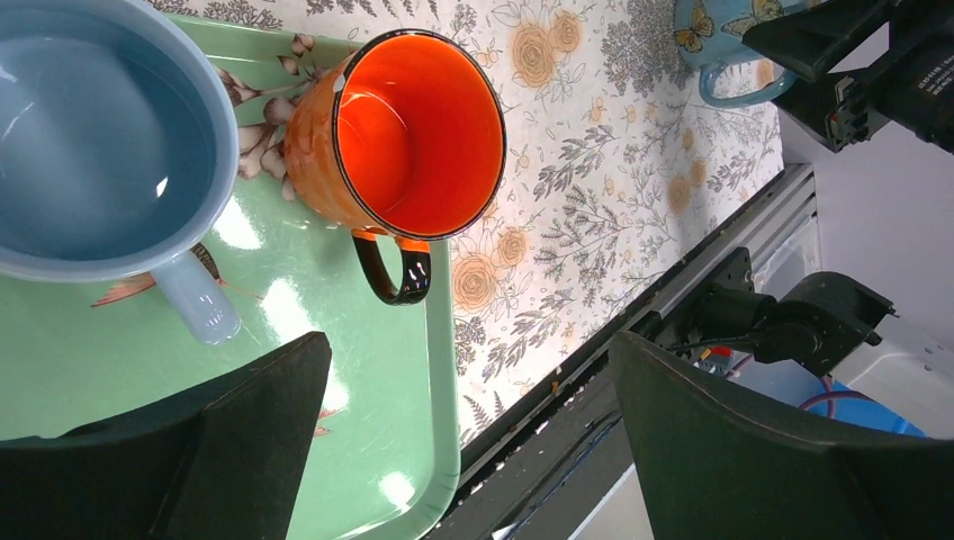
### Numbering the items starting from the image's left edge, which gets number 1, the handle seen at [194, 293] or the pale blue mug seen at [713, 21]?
the handle

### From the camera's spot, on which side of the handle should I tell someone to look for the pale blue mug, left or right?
right

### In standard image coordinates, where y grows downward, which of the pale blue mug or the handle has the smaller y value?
the pale blue mug

